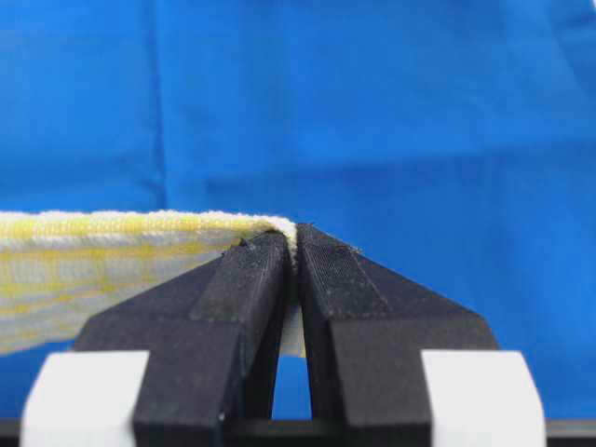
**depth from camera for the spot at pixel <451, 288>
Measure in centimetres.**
Somewhere near 31.4 cm.

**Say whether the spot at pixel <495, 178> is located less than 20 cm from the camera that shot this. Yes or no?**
no

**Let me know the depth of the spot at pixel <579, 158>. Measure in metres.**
Maybe 0.343 m.

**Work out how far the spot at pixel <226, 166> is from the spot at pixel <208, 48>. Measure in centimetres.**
That's roughly 8.2 cm.

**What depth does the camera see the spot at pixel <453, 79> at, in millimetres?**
The depth is 361 mm.

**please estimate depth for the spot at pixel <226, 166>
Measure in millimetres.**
I'd estimate 339 mm.

